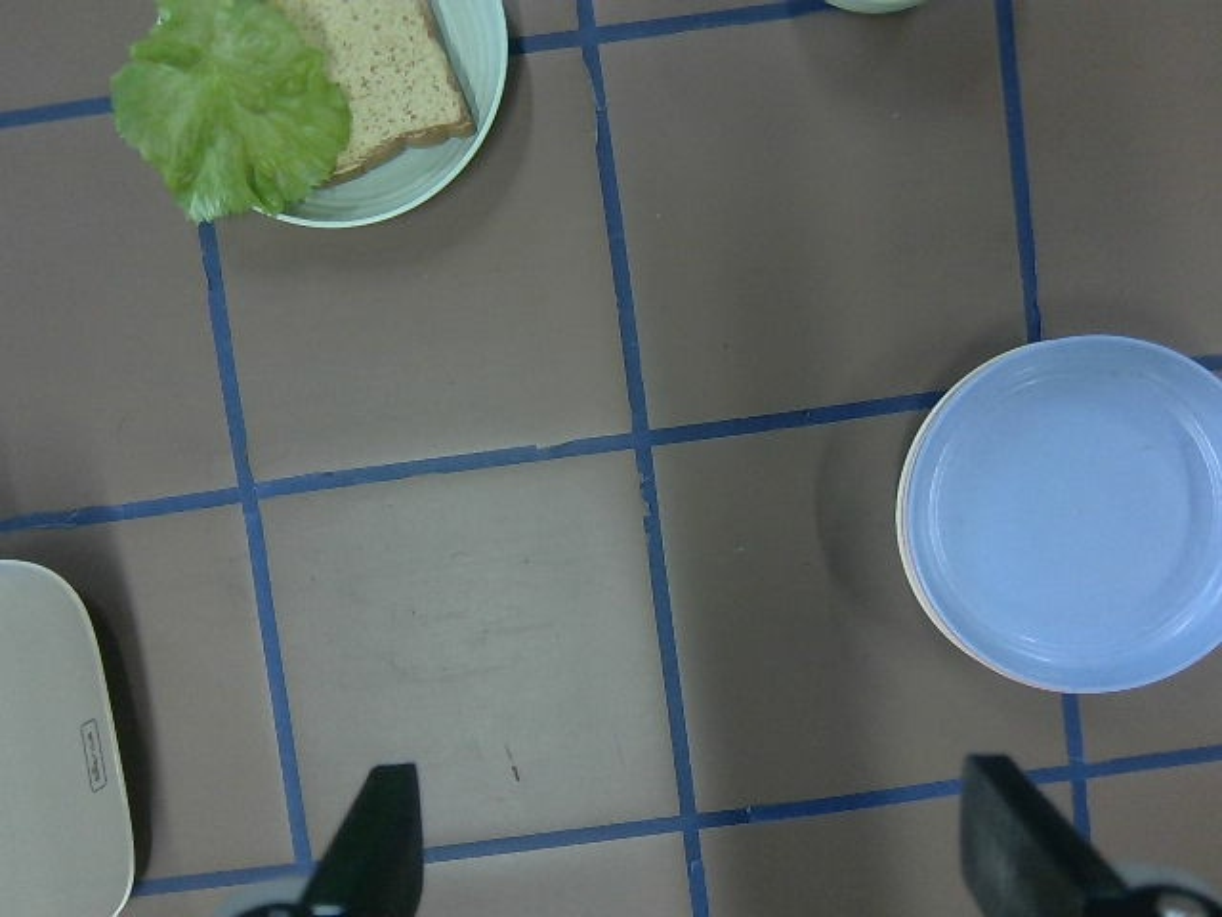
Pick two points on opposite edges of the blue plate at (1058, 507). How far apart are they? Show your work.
Real size ≈ 20.4 cm
Opposite edges: (1059, 341), (1059, 690)
Apparent size = 690 − 341 = 349 px
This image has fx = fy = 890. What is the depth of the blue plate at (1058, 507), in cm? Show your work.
Depth = focal length × real size / apparent size = 890 × 20.4 / 349 = 52.0 cm
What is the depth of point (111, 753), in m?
0.53
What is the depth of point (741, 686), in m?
0.55
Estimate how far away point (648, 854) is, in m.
0.55
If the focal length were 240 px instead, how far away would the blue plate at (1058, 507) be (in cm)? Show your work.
Depth = focal length × real size / apparent size = 240 × 20.4 / 349 = 14.0 cm
